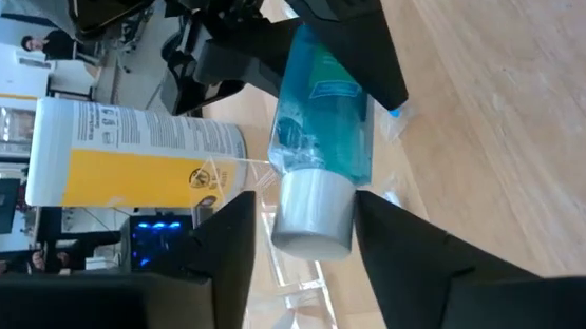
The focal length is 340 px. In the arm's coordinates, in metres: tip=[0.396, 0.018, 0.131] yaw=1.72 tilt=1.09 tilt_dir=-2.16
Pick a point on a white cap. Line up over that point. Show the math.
White cap: pixel (315, 216)
Going straight down, the gripper lands at: (303, 202)
Offset right in the image ≈ 0.012 m
Offset up in the image ≈ -0.006 m
Image right, in the arm's axes = (cos(yaw), sin(yaw)) = (cos(1.72), sin(1.72)) = (-0.149, 0.989)
Image up, in the arm's axes = (-sin(yaw), cos(yaw)) = (-0.989, -0.149)
Move = offset right × image right + offset up × image up = 0.012 × (-0.149, 0.989) + (-0.006) × (-0.989, -0.149) = (0.004, 0.013) m
Goal = tip + move = (0.396, 0.018) + (0.004, 0.013) = (0.400, 0.031) m
Length of the move = √(0.004² + 0.013²) = 0.014 m
Lined up before the move (within 0.02 m)? 0.014 < 0.02, so yes
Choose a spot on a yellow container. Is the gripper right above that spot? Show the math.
Yellow container: pixel (119, 156)
Going straight down, the gripper lands at: (303, 202)
Offset right in the image ≈ -0.255 m
Offset up in the image ≈ 0.067 m
Image right, in the arm's axes = (cos(yaw), sin(yaw)) = (cos(1.72), sin(1.72)) = (-0.149, 0.989)
Image up, in the arm's axes = (-sin(yaw), cos(yaw)) = (-0.989, -0.149)
Move = offset right × image right + offset up × image up = -0.255 × (-0.149, 0.989) + 0.067 × (-0.989, -0.149) = (-0.028, -0.262) m
Goal = tip + move = (0.396, 0.018) + (-0.028, -0.262) = (0.368, -0.244) m
Length of the move = √((-0.028)² + (-0.262)²) = 0.263 m
Lined up (within 0.02 m)? 0.263 ≥ 0.02, so no
